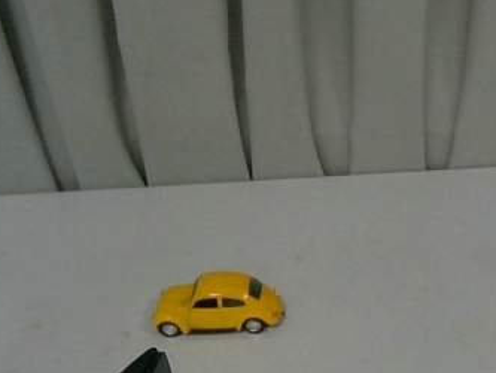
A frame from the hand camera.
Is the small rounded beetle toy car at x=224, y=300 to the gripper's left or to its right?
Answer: Left.
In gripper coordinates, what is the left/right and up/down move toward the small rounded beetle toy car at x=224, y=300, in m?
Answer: Left 0.097 metres, down 0.220 metres.
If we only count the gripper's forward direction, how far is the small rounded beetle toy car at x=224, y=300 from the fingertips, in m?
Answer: 0.296 metres.
